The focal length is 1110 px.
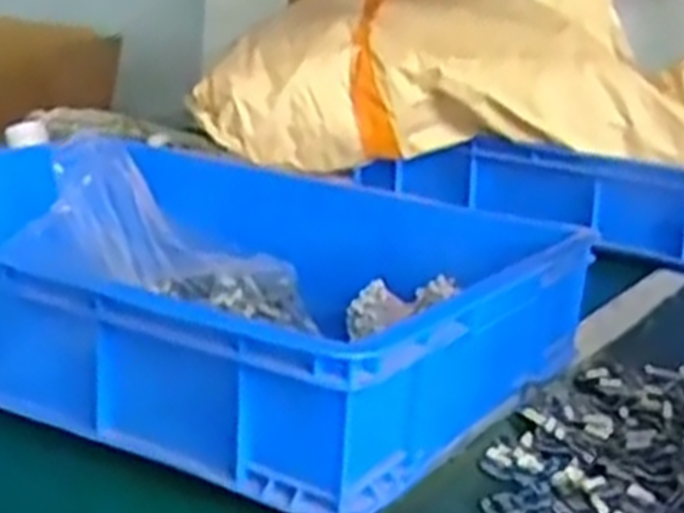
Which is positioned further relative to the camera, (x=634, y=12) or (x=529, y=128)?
(x=634, y=12)

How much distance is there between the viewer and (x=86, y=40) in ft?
7.850

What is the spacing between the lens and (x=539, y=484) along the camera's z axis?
0.756 meters

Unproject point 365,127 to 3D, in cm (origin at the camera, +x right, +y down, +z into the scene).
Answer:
(2.9, -15.9, 136.0)

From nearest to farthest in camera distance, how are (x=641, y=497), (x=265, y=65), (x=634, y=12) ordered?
1. (x=641, y=497)
2. (x=265, y=65)
3. (x=634, y=12)

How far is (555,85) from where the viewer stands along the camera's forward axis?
1356mm

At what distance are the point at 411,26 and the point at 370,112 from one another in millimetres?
120

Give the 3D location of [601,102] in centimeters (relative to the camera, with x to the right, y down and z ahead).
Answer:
(32.3, -19.1, 136.0)

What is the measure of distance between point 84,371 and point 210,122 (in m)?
0.637

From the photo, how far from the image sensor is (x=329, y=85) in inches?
52.58

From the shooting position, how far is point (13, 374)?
0.806 metres

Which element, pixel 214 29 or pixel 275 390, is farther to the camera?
pixel 214 29

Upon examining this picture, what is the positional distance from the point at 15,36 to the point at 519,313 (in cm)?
181.1

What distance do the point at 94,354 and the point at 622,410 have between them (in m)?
0.415

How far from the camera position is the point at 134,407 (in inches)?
29.49

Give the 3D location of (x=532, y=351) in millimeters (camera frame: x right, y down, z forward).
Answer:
(152, 76, 883)

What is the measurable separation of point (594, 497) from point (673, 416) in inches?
6.59

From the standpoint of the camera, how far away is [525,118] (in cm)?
137.4

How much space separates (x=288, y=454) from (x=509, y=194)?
2.652 feet

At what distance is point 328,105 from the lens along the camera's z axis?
4.423 ft

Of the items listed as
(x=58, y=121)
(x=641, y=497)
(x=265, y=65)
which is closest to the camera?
(x=641, y=497)

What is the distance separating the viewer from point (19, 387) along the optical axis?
2.652 ft

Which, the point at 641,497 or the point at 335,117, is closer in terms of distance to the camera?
the point at 641,497
